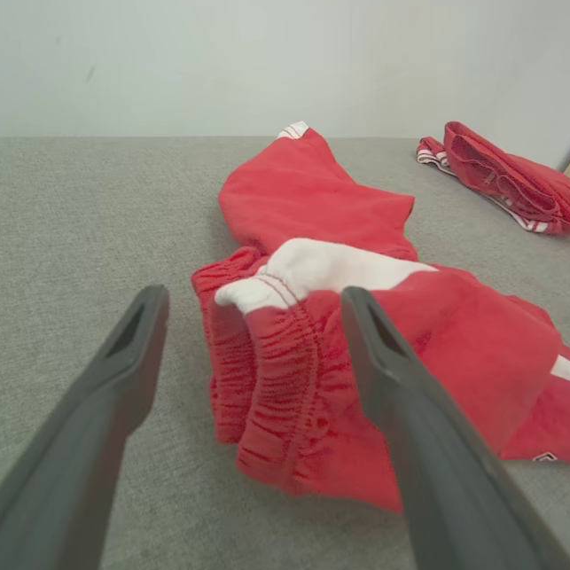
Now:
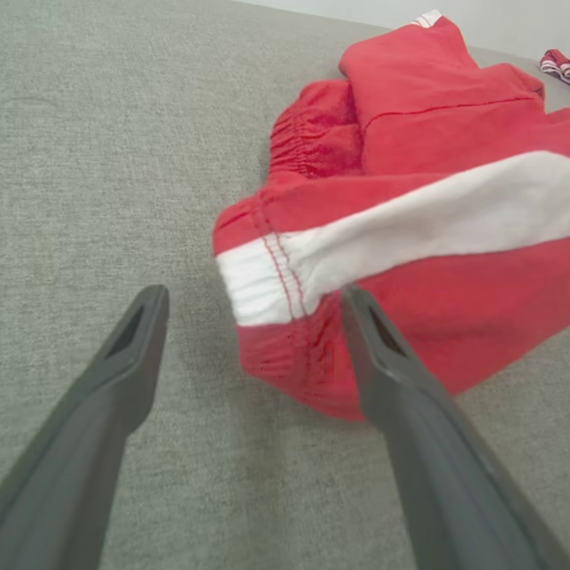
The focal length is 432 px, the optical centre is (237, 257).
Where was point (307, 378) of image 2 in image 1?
moved
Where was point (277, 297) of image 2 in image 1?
moved
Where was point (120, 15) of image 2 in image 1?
out of view
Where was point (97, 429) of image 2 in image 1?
on the gripper
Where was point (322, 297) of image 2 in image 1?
moved
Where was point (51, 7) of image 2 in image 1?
out of view
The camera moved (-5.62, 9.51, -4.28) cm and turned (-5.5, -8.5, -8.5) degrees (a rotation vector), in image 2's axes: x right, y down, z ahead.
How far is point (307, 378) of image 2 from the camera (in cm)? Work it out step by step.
Same point in image 1: it moved, so can't triangulate
Estimated depth ~ 10.9 cm
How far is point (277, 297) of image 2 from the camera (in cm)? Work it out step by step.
Same point in image 1: it moved, so can't triangulate
Estimated depth ~ 9.9 cm
